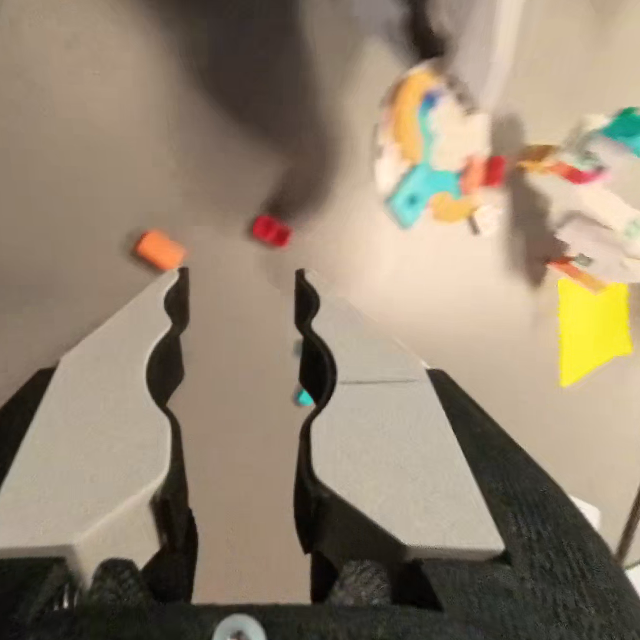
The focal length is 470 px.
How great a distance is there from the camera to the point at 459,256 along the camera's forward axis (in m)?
0.276

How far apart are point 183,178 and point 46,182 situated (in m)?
0.049

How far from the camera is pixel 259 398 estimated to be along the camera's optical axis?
21.4 centimetres

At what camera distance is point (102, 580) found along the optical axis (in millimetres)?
56

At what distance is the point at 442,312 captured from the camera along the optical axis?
277mm

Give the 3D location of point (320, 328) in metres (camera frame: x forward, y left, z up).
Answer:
(0.108, 0.001, -0.002)

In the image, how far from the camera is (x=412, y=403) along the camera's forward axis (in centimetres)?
9.0

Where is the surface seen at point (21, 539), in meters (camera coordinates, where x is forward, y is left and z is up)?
(0.059, 0.041, -0.030)

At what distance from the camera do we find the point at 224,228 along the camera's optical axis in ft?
0.621

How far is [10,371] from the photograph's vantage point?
14.9 centimetres

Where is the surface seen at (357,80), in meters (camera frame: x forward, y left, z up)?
(0.216, -0.015, 0.107)

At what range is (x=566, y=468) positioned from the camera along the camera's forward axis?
384 mm

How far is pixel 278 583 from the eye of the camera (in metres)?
0.238

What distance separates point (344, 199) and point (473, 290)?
0.106m
